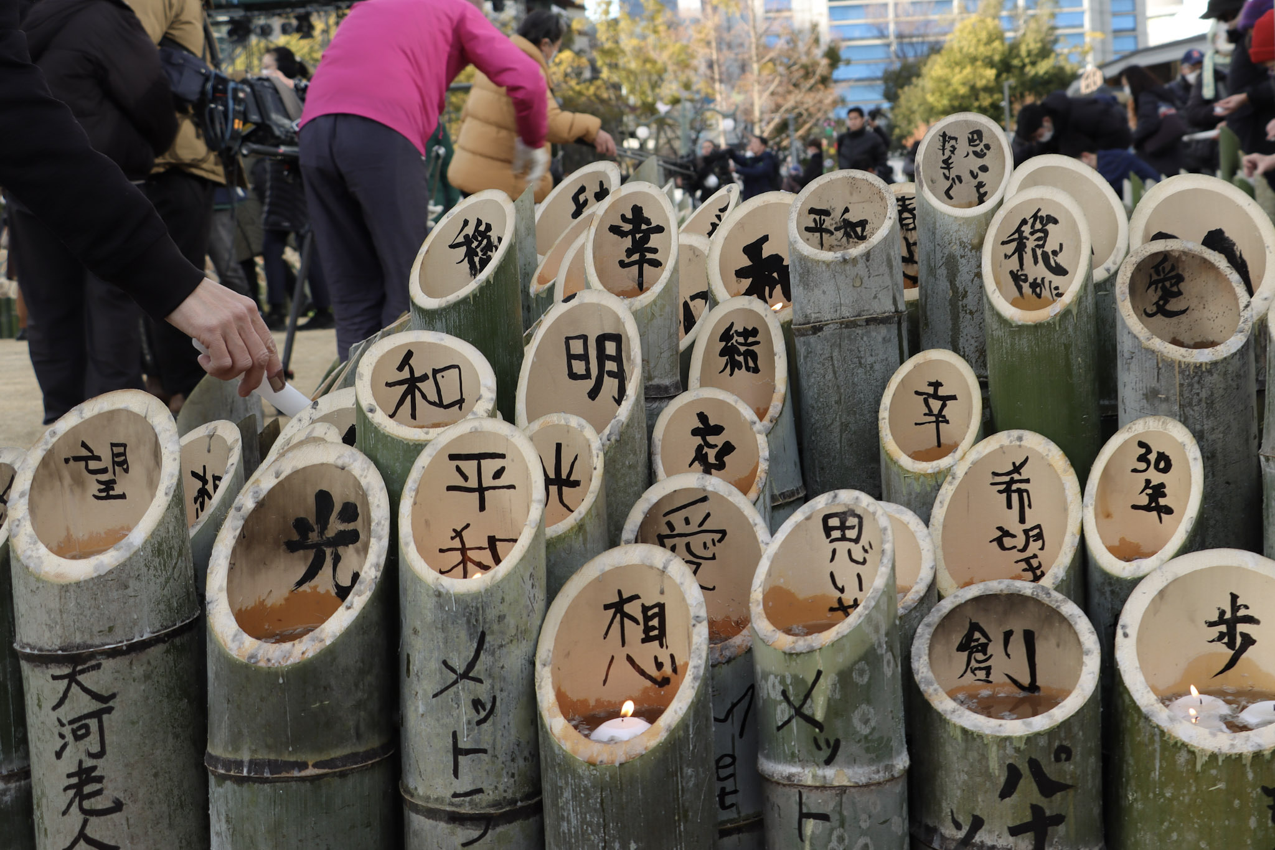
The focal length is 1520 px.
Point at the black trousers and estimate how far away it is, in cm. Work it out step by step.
Position in the image: (362, 217)
Edges: (355, 115), (373, 332)
Size in the image = sqrt((373 - 355)^2 + (332 - 115)^2) = 218 px
Physical size ≈ 65.2 cm
Distance from the camera = focal length * physical size / size in the image = 1520 * 65.2 / 218 = 454.6 cm
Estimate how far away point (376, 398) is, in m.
2.660
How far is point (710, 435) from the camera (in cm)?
280.1
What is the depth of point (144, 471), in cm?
262.3
